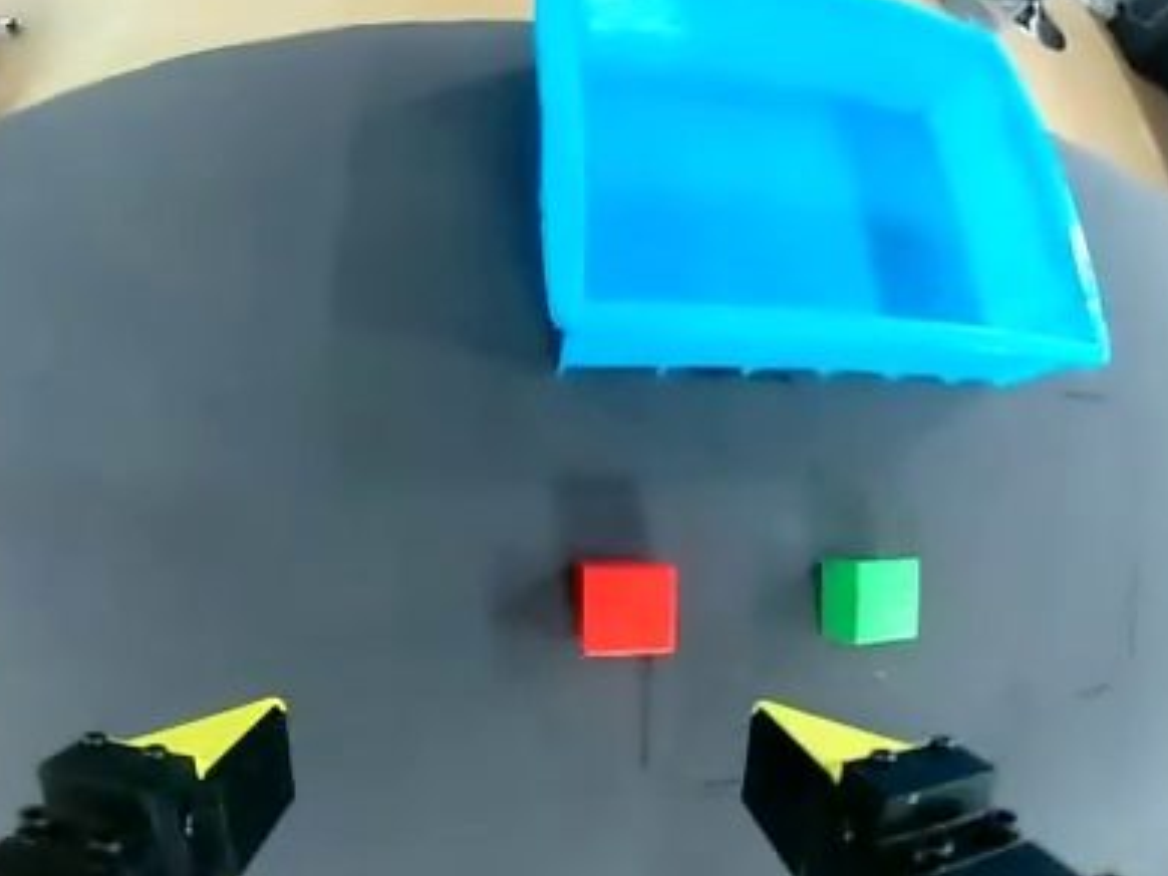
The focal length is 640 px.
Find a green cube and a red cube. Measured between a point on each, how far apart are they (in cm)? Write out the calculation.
Green cube: at (871, 603), depth ≈ 19.7 cm
Red cube: at (624, 606), depth ≈ 19.8 cm
Gap across the image ≈ 9.1 cm
Depth gap = 19.8 - 19.7 = 0.1 cm
Total distance = √(gap across the image² + depth gap²) = √(9.1² + 0.1²) = 9.1 cm
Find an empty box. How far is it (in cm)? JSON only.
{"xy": [790, 332], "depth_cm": 17.2}
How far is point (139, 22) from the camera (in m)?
1.065
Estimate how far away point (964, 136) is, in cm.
22.2
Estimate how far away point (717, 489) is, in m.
0.230
